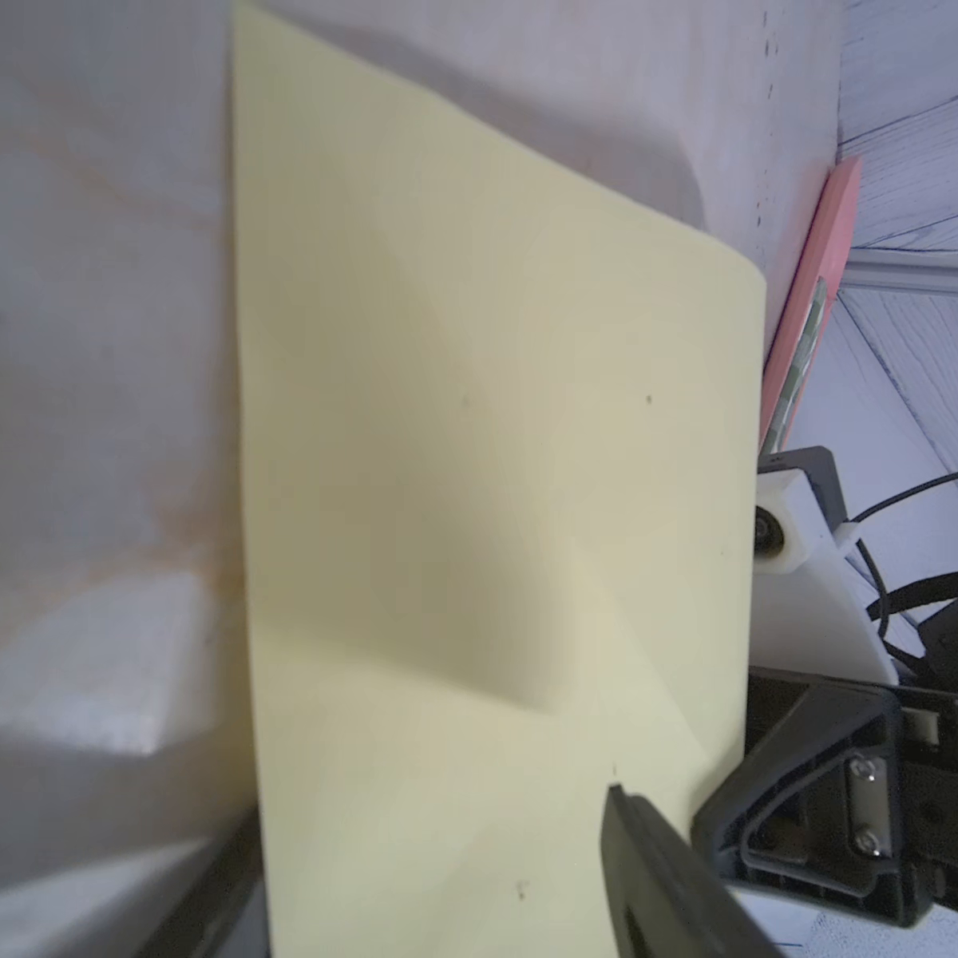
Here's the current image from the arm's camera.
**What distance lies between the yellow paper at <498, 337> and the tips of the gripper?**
Roughly 7.7 centimetres.

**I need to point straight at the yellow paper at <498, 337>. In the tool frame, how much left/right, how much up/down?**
1.0 centimetres to the right; 7.1 centimetres up.

